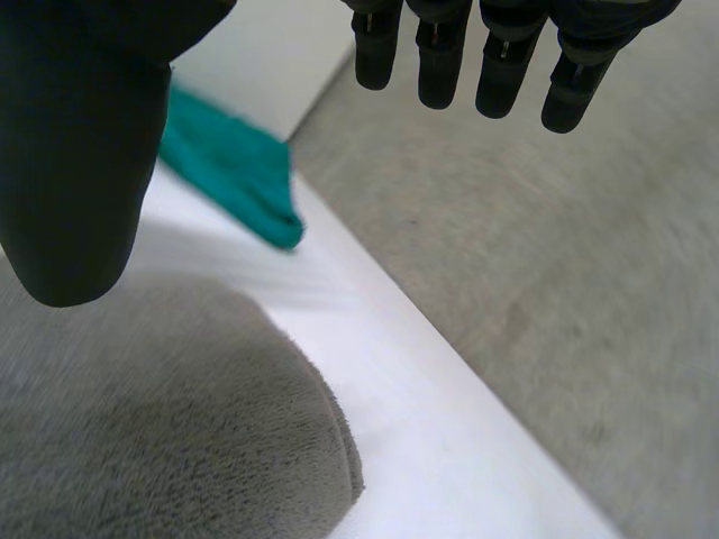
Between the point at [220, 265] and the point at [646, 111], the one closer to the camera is the point at [220, 265].
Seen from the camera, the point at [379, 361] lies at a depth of 484 millimeters.
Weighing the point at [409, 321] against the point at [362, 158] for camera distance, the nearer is the point at [409, 321].
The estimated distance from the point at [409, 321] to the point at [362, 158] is 357 millimeters.
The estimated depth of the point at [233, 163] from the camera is 615 millimeters.
